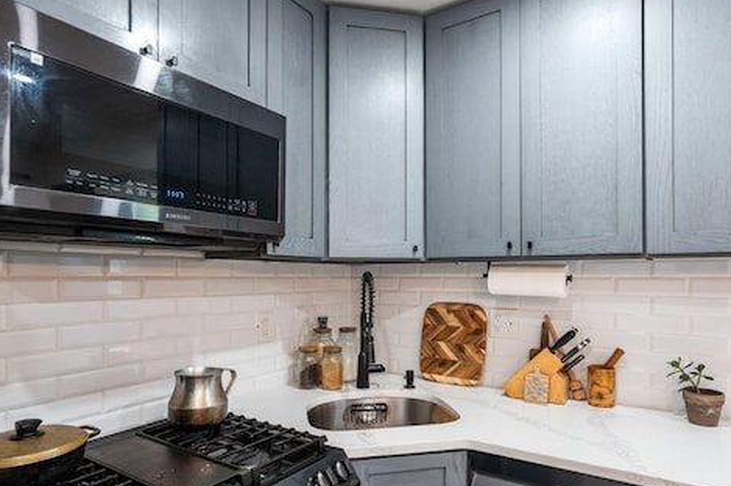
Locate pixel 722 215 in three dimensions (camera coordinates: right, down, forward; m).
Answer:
(1.04, -0.08, 1.32)

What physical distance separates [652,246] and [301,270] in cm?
139

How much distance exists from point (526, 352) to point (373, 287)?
78 cm

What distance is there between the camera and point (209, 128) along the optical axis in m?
1.28

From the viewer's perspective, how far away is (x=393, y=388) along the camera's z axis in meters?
1.99

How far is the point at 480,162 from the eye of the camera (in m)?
1.77

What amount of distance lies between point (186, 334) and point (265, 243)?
1.47ft

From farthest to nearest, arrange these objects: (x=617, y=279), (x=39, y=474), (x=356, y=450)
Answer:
(x=617, y=279)
(x=356, y=450)
(x=39, y=474)

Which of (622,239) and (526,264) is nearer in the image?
(622,239)

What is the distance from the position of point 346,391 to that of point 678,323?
1.30 m

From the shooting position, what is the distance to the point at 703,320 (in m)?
1.58

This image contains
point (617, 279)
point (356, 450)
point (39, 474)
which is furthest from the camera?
point (617, 279)

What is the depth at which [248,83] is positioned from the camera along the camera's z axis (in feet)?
4.88

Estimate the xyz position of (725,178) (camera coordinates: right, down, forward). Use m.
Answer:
(1.05, -0.19, 1.33)

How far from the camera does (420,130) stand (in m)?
1.91

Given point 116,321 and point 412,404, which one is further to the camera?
point 412,404

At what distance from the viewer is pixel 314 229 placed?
1.74m

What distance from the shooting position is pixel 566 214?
158 centimetres

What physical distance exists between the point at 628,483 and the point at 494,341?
0.90 metres

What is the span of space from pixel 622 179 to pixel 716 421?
33.1 inches

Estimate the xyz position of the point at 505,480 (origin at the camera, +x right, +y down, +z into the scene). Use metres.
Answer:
(0.41, 0.70, 1.31)

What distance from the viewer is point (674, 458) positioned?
120 cm
